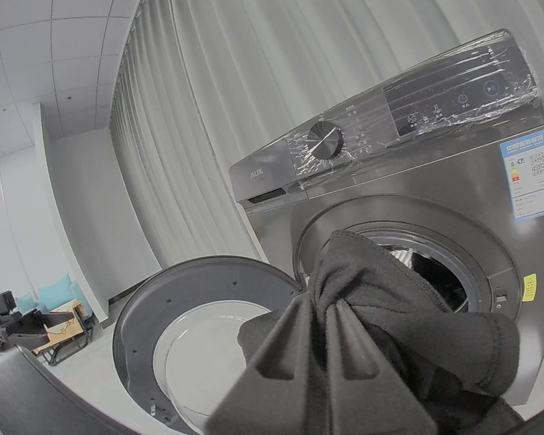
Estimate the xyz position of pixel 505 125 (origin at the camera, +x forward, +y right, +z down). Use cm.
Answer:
(14.1, 26.1, -9.5)

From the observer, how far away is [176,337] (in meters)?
0.399

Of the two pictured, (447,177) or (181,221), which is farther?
(181,221)

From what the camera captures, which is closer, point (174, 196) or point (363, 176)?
point (363, 176)

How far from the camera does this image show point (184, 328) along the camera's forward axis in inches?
15.95

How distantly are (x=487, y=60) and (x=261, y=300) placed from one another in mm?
540

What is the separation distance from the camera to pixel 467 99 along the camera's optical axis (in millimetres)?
157

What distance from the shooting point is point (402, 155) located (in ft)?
0.799

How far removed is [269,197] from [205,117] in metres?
0.956

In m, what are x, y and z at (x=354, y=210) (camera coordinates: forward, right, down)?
(0.345, 0.136, -0.010)

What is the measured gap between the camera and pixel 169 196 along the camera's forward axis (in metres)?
2.064

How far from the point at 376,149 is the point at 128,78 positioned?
9.613ft

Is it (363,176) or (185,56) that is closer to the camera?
(363,176)

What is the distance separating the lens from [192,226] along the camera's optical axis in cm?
188.6

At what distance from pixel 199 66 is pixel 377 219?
4.177 ft

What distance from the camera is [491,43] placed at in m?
0.112

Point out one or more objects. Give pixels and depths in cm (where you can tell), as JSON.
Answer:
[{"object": "door", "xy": [205, 278], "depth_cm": 41.7}, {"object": "garment", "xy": [413, 337]}, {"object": "washer", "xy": [446, 196], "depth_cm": 22.6}]

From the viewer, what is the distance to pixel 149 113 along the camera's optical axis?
5.775ft
